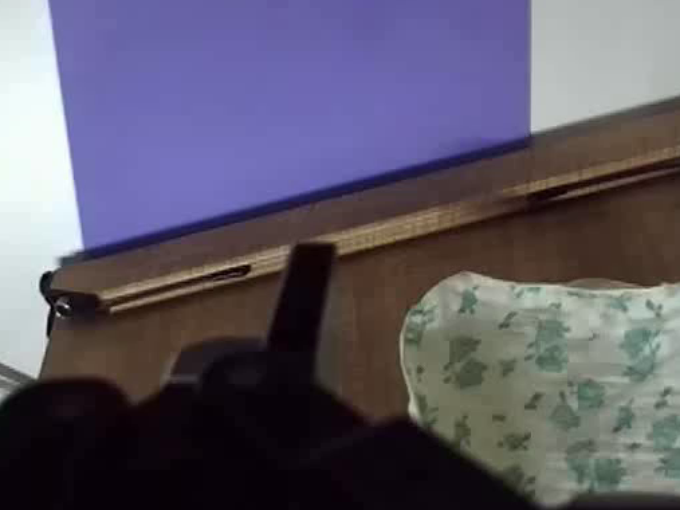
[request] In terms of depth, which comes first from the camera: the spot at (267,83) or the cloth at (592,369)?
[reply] the cloth at (592,369)
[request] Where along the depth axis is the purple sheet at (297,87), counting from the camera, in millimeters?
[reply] ~538 millimeters
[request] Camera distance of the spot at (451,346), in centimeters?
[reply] ~43.8 centimeters
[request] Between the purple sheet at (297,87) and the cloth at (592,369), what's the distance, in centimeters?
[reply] ~22.6 centimeters
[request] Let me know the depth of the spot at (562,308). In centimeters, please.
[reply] ~44.2 centimeters
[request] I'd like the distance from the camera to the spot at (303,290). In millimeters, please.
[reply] ~140 millimeters
